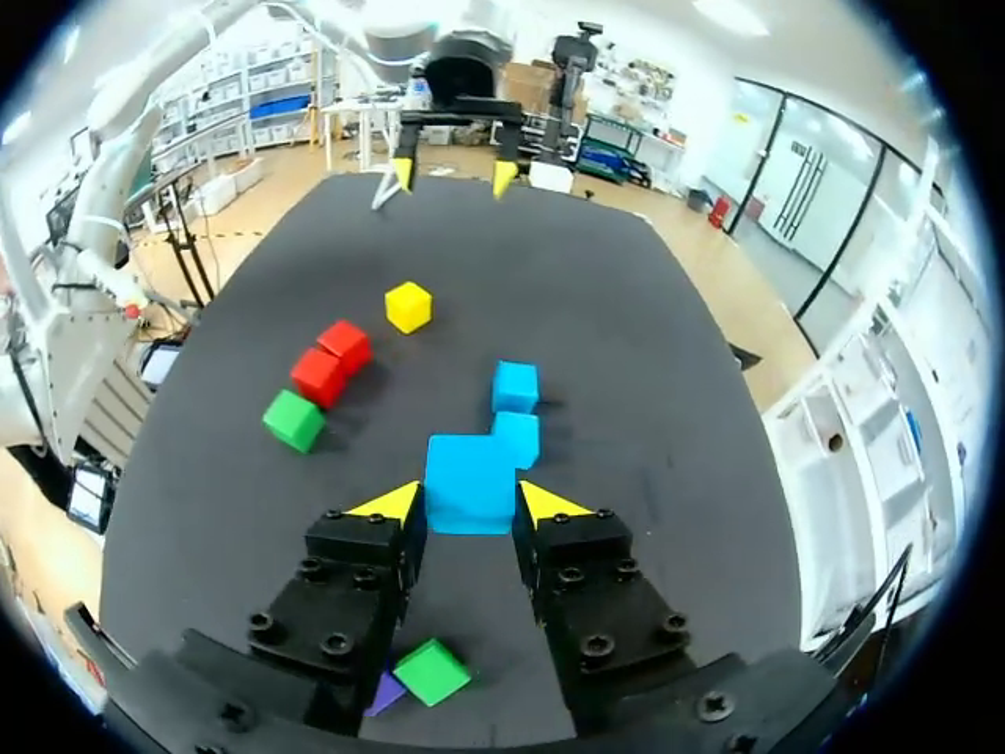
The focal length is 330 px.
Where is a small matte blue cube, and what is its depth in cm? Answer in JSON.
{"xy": [514, 384], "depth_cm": 24.8}
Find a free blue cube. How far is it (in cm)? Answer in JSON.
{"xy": [468, 486], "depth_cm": 10.2}
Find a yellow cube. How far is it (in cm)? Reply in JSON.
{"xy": [410, 305], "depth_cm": 28.8}
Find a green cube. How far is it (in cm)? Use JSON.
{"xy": [294, 420], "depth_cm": 20.1}
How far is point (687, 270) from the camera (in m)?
2.160
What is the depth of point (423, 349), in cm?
29.6
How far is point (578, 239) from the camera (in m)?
0.476
